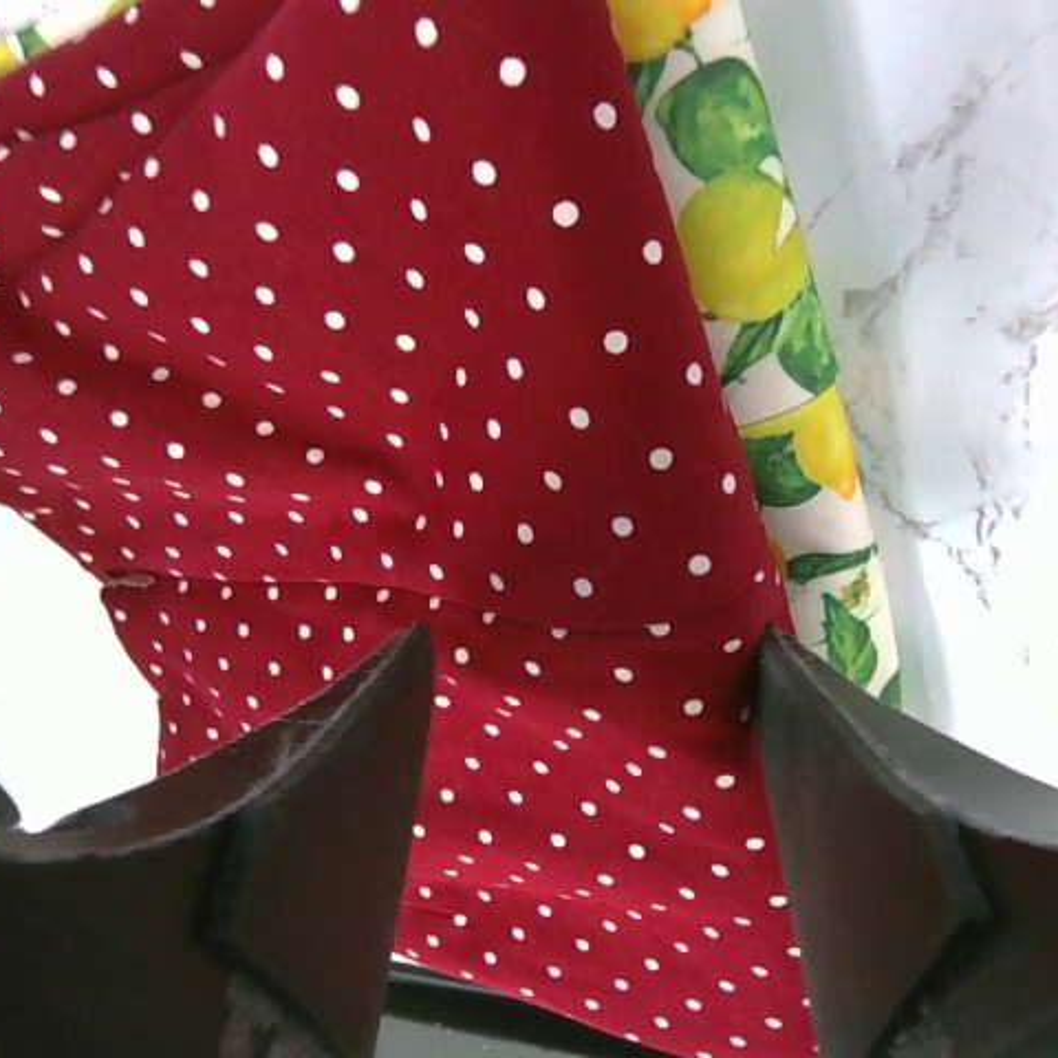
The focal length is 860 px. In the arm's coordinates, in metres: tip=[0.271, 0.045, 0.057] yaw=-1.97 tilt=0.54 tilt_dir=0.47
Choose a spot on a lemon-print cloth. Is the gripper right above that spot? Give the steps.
Lemon-print cloth: at (686, 49)
Spot straight below the gripper: (598, 641)
Gap right in the image ≈ 0.005 m
Gap up in the image ≈ 0.091 m
Image right, in the arm's axes = (cos(yaw), sin(yaw)) = (cos(-1.97), sin(-1.97)) = (-0.389, -0.921)
Image up, in the arm's axes = (-sin(yaw), cos(yaw)) = (0.921, -0.389)
Move = gap right × image right + gap up × image up = 0.005 × (-0.389, -0.921) + 0.091 × (0.921, -0.389) = (0.082, -0.040) m
Goal = tip + move = (0.271, 0.045) + (0.082, -0.040) = (0.353, 0.005) m
Distance to move = √(0.082² + (-0.040)²) = 0.091 m
Lined up (within 0.02 m)? 0.091 ≥ 0.02, so no
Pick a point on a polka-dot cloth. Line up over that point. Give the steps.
Polka-dot cloth: at (300, 303)
Spot straight below the gripper: (598, 641)
Gap right in the image ≈ -0.060 m
Gap up in the image ≈ 0.052 m
Image right, in the arm's axes = (cos(yaw), sin(yaw)) = (cos(-1.97), sin(-1.97)) = (-0.389, -0.921)
Image up, in the arm's axes = (-sin(yaw), cos(yaw)) = (0.921, -0.389)
Move = gap right × image right + gap up × image up = -0.060 × (-0.389, -0.921) + 0.052 × (0.921, -0.389) = (0.071, 0.035) m
Goal = tip + move = (0.271, 0.045) + (0.071, 0.035) = (0.342, 0.080) m
Distance to move = √(0.071² + 0.035²) = 0.079 m
Lined up before moving (within 0.02 m)? 0.079 ≥ 0.02, so no
